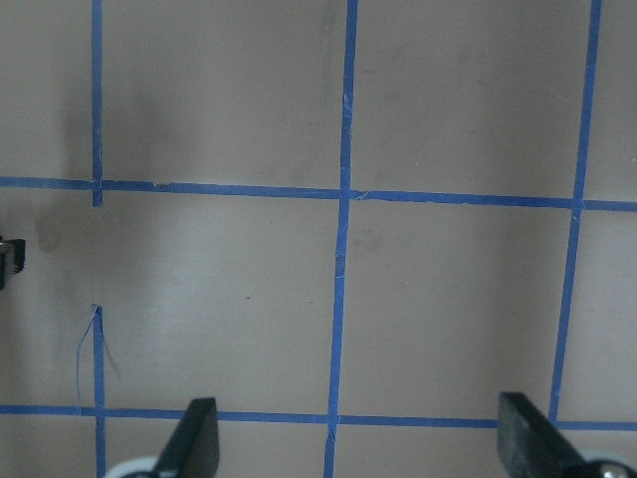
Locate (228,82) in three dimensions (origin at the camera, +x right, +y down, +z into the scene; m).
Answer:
(-0.089, -0.152, 0.448)

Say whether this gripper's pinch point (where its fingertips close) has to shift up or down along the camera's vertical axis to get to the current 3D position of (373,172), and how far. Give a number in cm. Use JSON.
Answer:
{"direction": "up", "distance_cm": 12.4}

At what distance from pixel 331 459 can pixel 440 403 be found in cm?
13.1

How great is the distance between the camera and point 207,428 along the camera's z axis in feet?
0.44

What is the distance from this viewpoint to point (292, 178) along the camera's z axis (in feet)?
1.51

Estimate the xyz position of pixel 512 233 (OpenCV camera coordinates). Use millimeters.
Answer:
(195, -6, 472)

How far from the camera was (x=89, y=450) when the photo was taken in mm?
493

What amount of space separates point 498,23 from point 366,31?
127 mm

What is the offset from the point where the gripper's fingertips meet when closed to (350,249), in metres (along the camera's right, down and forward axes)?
(0.019, -0.047, 0.311)

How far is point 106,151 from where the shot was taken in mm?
454

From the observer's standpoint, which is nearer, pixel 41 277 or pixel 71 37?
pixel 71 37

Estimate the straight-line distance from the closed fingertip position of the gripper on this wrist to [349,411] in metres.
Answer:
0.36

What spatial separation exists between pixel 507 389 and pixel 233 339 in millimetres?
295

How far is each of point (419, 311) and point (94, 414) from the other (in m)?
0.36

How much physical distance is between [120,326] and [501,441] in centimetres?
42.4

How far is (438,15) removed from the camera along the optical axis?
444 millimetres

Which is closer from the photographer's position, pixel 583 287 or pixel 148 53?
pixel 148 53

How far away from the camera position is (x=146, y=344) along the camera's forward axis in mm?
479

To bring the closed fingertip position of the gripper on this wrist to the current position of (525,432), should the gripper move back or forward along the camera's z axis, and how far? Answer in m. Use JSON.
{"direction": "back", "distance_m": 0.035}

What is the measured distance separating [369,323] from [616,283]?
261 millimetres

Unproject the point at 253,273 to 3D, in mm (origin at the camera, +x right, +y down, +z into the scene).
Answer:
(-69, 35, 472)

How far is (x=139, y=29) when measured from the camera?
440 mm

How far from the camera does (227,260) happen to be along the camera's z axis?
1.541ft

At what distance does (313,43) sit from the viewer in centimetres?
44.5
